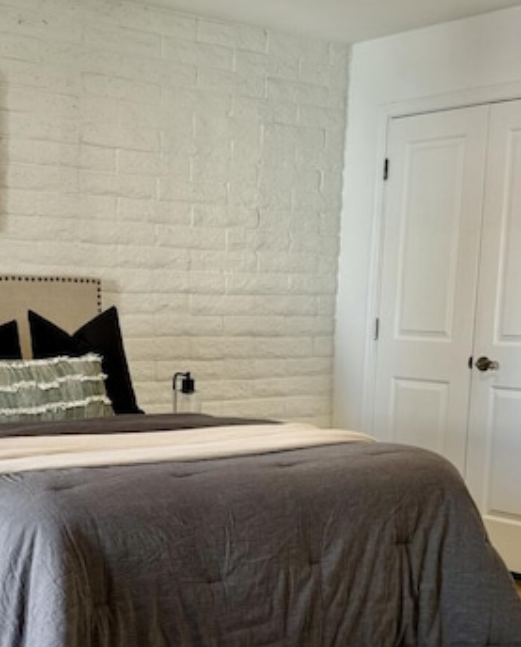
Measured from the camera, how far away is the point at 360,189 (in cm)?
535

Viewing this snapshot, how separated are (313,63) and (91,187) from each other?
139cm

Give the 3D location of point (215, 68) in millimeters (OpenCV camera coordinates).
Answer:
(-212, -1141, 4886)

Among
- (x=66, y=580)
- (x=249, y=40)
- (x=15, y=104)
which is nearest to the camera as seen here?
(x=66, y=580)

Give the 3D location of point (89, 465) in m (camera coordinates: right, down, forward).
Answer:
(-0.41, 0.34, 2.50)

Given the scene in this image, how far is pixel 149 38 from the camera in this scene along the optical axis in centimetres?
465

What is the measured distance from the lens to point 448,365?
491 cm

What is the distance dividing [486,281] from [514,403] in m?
0.55

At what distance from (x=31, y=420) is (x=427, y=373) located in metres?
2.26

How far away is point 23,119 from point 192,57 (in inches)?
36.2

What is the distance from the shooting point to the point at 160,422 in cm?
329

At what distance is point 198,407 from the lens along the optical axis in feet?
15.9

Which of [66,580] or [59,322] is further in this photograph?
[59,322]

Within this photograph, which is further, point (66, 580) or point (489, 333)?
point (489, 333)

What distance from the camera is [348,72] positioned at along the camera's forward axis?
5380 mm

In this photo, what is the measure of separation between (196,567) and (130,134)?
8.89 ft

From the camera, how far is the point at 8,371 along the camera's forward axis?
11.0 ft

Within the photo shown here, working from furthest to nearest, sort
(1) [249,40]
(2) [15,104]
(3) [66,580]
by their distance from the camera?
1. (1) [249,40]
2. (2) [15,104]
3. (3) [66,580]

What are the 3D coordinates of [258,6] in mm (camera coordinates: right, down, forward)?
(-19, -1339, 4651)

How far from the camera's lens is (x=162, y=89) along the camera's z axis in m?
4.71

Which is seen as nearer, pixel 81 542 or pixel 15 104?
pixel 81 542

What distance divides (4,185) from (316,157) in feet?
5.59

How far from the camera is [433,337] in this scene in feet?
16.4
